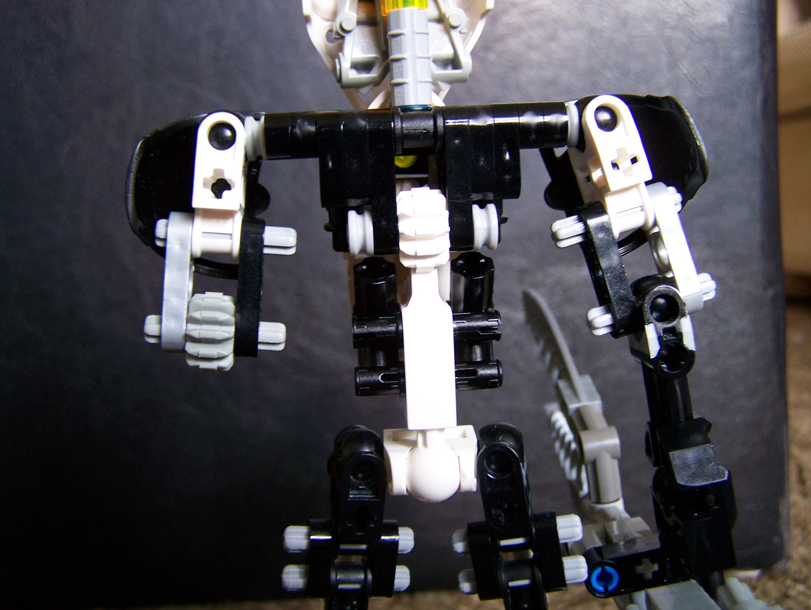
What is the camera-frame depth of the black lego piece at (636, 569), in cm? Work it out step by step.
Edge pixels: (590, 592), (686, 571)
True size across the view ≈ 1.9 cm
Size in the image = √((686 - 590)² + (592 - 571)²) = 98 px
Focal length ≈ 890 px
Depth = focal length × true size / size in the image = 890 × 1.9 / 98 = 17.3 cm
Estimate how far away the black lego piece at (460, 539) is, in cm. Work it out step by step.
Edge pixels: (452, 544), (582, 526)
True size across the view ≈ 2.4 cm
Size in the image = √((582 - 452)² + (544 - 526)²) = 131 px
Depth = focal length × true size / size in the image = 890 × 2.4 / 131 = 16.3 cm
